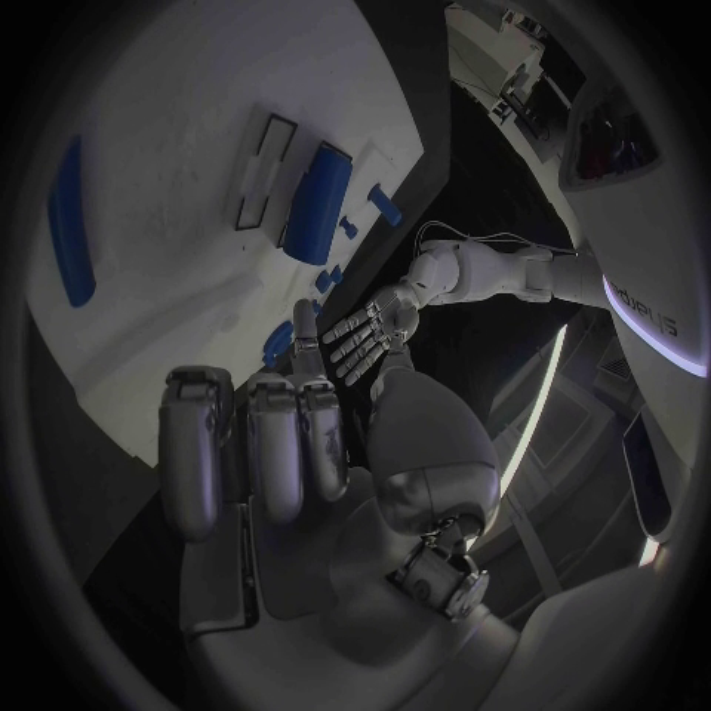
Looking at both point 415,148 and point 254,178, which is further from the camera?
point 415,148

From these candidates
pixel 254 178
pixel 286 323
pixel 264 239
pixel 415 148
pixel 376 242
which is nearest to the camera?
pixel 254 178

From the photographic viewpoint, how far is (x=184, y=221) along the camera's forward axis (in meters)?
0.075

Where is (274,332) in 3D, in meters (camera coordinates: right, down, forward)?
(-0.116, -0.027, 0.294)

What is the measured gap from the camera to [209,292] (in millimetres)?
127

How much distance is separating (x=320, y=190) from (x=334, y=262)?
0.183 meters

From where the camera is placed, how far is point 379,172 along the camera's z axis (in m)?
0.190

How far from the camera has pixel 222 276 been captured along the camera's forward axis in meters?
0.129

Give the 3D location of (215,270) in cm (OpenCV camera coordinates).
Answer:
(-9.6, -4.8, 11.9)

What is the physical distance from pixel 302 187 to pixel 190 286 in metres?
0.091

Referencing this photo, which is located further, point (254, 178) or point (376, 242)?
point (376, 242)

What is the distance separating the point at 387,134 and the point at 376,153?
19 millimetres

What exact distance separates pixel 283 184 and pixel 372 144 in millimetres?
107

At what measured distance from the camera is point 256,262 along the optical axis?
0.155 metres

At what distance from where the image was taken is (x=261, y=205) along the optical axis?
10.0 centimetres

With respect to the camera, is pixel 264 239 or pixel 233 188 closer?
pixel 233 188

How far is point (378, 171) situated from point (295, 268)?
0.130m

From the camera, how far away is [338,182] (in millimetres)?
109

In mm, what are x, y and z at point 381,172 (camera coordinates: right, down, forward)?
(36, -168, 193)

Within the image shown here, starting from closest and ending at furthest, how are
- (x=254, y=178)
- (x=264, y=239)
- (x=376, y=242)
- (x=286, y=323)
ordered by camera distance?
(x=254, y=178) < (x=264, y=239) < (x=286, y=323) < (x=376, y=242)

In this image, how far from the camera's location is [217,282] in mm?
127

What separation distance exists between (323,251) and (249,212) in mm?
54

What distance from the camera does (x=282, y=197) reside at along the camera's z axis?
0.350 ft
